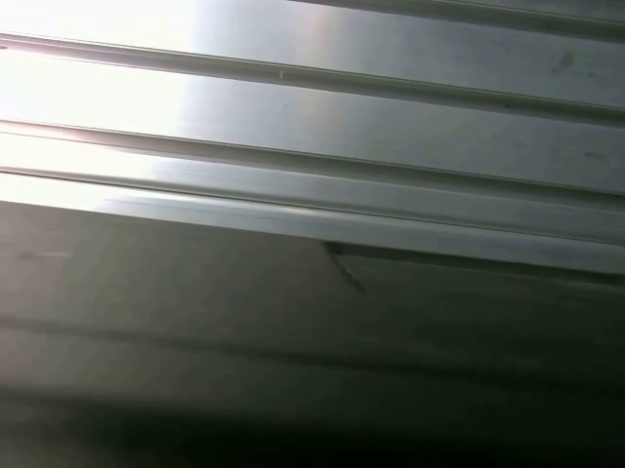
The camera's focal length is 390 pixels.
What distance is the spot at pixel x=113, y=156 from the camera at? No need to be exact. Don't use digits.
one hundred ninety-one millimetres

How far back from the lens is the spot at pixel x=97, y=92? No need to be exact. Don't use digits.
one hundred eighty-four millimetres

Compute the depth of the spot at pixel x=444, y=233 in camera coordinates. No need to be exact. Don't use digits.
one hundred ninety-four millimetres

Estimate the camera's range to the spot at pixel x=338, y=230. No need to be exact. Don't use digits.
one hundred ninety-five millimetres

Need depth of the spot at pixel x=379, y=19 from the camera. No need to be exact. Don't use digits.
one hundred eighty-four millimetres

